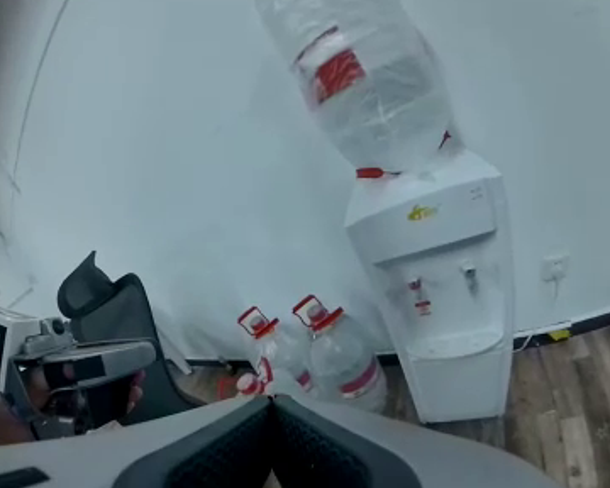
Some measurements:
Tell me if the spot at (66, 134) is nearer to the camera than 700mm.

No

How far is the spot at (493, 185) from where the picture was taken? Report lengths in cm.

39.2

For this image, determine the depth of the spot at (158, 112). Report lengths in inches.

32.0

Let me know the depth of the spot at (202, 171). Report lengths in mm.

891

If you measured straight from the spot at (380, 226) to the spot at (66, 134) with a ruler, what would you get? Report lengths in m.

1.539

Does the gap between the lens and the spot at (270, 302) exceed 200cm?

No

